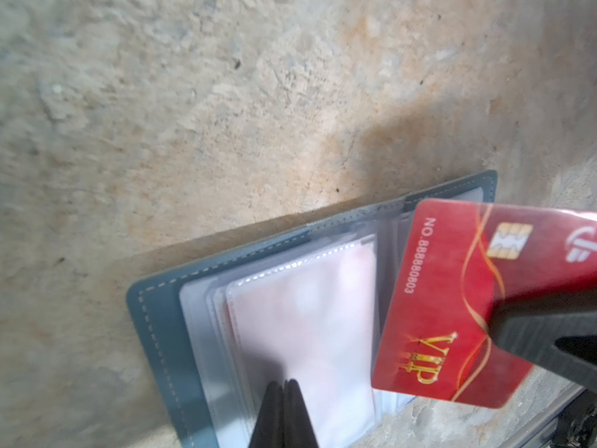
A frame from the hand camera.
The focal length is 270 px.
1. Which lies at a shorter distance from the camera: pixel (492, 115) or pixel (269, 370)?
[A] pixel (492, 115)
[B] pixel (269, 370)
B
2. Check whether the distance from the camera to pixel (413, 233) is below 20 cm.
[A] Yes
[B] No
A
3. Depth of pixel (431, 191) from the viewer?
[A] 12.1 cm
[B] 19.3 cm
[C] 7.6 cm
A
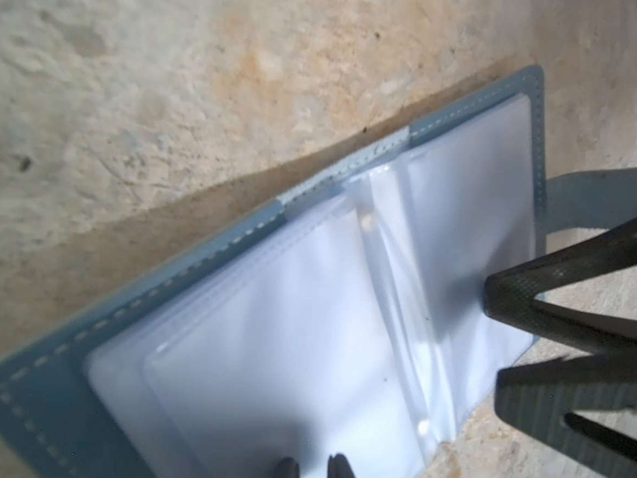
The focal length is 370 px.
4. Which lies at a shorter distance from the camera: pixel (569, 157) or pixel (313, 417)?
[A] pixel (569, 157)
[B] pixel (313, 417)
B
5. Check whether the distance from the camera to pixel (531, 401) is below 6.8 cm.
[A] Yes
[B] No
B
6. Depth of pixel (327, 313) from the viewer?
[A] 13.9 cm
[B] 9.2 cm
B
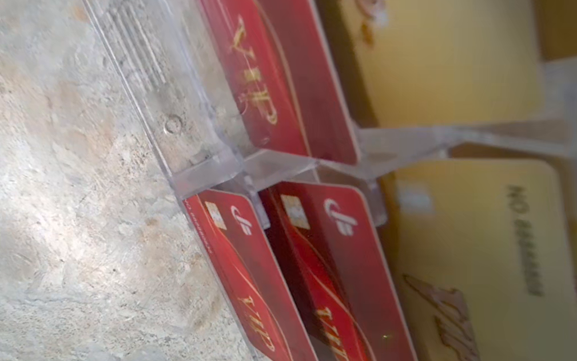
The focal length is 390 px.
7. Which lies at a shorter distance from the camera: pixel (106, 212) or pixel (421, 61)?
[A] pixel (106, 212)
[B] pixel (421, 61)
B
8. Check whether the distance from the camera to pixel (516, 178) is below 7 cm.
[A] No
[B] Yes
A
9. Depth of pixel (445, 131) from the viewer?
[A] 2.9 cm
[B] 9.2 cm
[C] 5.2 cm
B
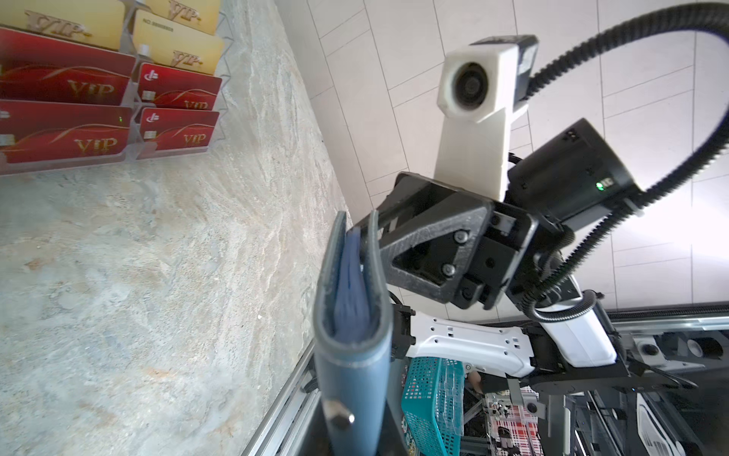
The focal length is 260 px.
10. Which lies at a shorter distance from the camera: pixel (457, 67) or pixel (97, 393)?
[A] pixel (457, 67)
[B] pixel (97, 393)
A
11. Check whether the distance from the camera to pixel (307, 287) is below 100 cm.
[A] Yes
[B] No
A
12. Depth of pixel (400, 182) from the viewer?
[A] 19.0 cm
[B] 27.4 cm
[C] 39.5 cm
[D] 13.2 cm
A
